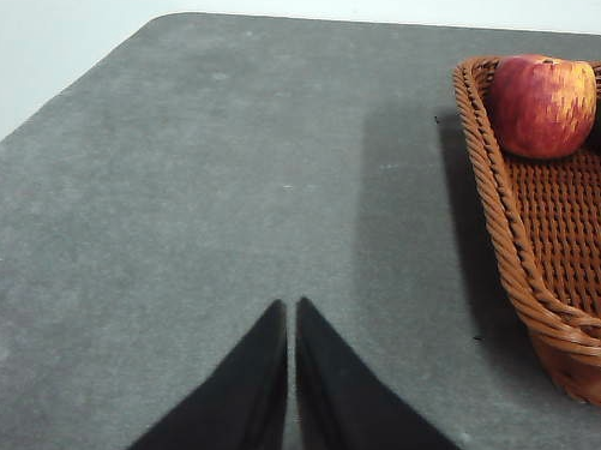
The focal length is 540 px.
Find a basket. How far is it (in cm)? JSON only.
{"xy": [577, 246], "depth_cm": 31.2}
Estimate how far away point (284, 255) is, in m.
0.315
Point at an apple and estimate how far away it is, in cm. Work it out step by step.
Pixel: (540, 100)
Edge pixels: (532, 158), (548, 58)
Span in the image = sqrt((548 - 532)**2 + (158 - 58)**2) = 101 px
Real span ~ 6.7 cm
Distance = focal length * real span / span in the image = 540 * 6.7 / 101 = 35.8 cm
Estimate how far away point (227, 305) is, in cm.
28.1
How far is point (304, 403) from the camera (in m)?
0.107
